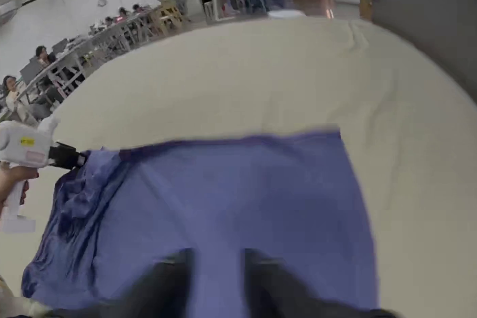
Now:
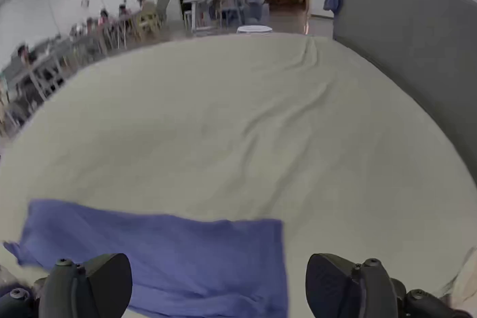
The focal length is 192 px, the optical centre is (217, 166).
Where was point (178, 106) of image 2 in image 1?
[222, 97]
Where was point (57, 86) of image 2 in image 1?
[79, 83]
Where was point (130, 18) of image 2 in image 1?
[150, 13]
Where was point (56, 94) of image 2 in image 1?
[77, 90]
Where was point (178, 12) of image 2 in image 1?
[198, 3]
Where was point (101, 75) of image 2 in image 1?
[123, 68]
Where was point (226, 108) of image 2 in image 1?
[288, 100]
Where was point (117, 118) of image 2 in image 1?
[144, 116]
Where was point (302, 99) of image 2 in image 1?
[373, 89]
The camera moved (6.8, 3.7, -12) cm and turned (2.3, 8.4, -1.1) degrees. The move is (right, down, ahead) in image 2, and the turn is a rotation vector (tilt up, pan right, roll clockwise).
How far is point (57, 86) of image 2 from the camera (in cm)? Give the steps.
In image 1: (79, 83)
Lens distortion: too large to triangulate
Depth by eye ≈ 214.3 cm
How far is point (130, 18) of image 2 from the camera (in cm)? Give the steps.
In image 1: (150, 13)
Lens distortion: too large to triangulate
Depth by eye ≈ 378.2 cm
